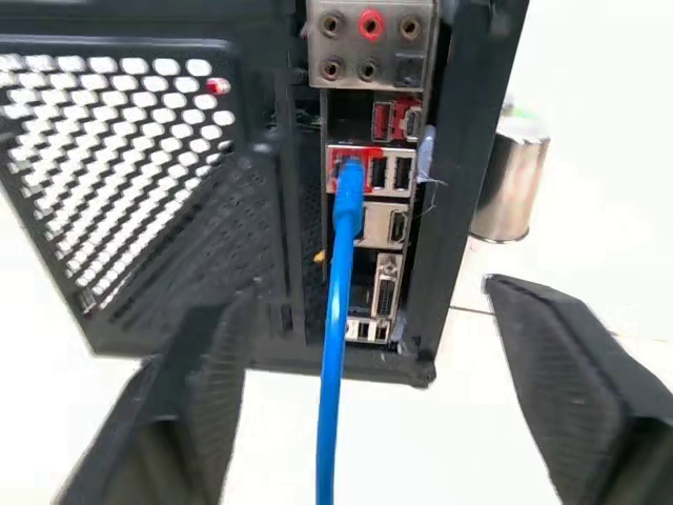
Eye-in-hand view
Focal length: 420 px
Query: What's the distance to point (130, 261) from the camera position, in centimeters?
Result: 19.5 cm.
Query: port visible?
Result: Yes.
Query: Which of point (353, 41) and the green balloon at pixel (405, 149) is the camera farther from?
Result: No green balloon in view, so I can't say.
